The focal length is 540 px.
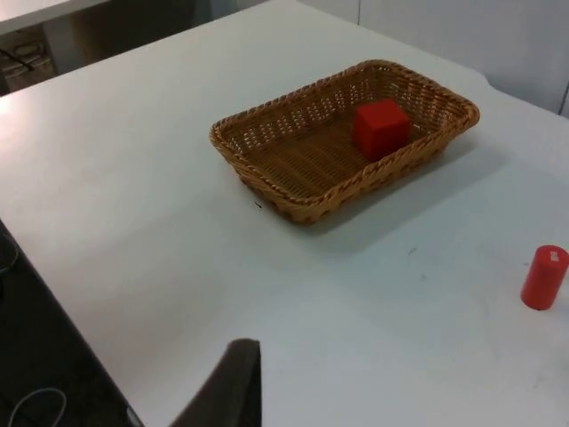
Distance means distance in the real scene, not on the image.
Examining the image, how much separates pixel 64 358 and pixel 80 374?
0.246 feet

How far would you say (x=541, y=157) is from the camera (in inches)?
27.05

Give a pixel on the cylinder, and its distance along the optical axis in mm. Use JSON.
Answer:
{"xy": [544, 277], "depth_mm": 487}

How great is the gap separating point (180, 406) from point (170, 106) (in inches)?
19.64

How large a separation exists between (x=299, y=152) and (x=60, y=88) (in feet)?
1.42

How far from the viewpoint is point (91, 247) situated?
59.7cm

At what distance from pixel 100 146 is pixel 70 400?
81.6 cm

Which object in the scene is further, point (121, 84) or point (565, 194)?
point (121, 84)

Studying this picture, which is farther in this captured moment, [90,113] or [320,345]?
[90,113]

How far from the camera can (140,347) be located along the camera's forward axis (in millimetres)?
497

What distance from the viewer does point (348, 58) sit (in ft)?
2.97

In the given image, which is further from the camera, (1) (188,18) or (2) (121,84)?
(1) (188,18)

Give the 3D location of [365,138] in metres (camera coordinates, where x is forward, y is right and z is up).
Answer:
(0.656, 0.100, 0.110)

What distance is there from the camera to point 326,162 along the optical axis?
674 mm

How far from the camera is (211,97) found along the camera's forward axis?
0.83 meters

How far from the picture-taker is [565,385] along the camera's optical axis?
17.91 inches

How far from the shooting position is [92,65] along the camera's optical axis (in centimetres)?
92.3

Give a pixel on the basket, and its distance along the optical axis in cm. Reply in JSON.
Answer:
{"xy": [302, 211], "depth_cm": 56.0}

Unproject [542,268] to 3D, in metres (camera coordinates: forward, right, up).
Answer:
(0.484, 0.229, -0.035)

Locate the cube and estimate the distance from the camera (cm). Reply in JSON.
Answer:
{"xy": [380, 130], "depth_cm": 63.3}
